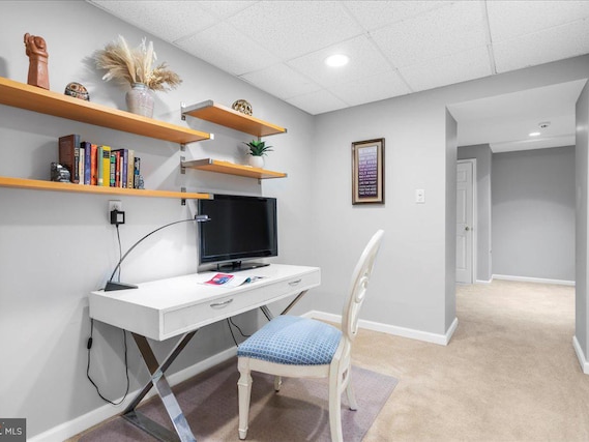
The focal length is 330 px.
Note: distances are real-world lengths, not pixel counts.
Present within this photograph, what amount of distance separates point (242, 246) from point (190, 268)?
416 millimetres

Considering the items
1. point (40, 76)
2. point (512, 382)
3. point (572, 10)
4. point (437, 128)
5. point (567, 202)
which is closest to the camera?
point (40, 76)

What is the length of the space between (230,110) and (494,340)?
10.0 ft

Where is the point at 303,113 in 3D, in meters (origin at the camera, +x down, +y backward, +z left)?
(-1.16, -3.61, -0.10)

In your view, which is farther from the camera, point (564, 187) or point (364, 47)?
point (564, 187)

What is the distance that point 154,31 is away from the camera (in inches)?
81.3

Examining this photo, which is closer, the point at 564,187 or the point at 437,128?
the point at 437,128

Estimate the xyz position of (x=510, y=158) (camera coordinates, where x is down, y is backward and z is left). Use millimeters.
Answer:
(-1099, -6032, -3823)

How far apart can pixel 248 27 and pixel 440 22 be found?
115 cm

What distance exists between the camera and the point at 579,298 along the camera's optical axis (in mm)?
2755

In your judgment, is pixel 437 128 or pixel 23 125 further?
pixel 437 128

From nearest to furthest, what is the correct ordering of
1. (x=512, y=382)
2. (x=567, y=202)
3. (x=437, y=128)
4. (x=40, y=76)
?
(x=40, y=76) < (x=512, y=382) < (x=437, y=128) < (x=567, y=202)

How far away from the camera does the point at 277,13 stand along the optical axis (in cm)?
191

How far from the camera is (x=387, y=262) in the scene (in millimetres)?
3315

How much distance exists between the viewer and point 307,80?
9.25 feet

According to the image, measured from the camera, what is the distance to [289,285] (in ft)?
7.41

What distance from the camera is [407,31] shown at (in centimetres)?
210

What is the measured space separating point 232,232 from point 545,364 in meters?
2.60

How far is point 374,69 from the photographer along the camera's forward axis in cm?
264

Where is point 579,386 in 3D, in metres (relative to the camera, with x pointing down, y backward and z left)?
(1.10, -2.28, -1.89)

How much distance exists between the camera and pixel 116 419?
6.03ft

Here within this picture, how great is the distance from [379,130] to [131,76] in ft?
7.64

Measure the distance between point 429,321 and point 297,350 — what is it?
6.37 ft
